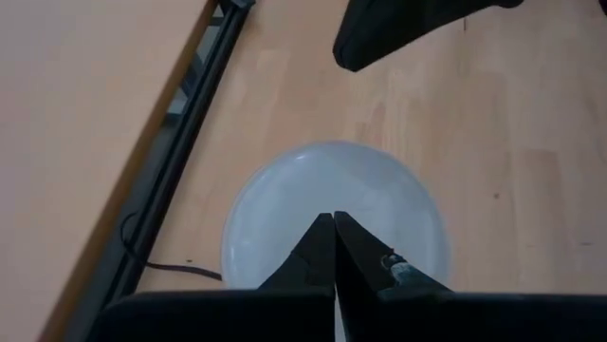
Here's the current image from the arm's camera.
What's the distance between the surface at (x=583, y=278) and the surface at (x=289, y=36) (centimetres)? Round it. roughly 40 centimetres
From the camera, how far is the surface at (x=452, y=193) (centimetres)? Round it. roughly 29 centimetres
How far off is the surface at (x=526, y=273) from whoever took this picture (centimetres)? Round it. roughly 26 centimetres
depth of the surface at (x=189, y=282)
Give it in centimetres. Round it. roughly 29 centimetres
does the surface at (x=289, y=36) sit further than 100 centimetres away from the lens no
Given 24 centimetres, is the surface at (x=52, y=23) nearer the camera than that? no
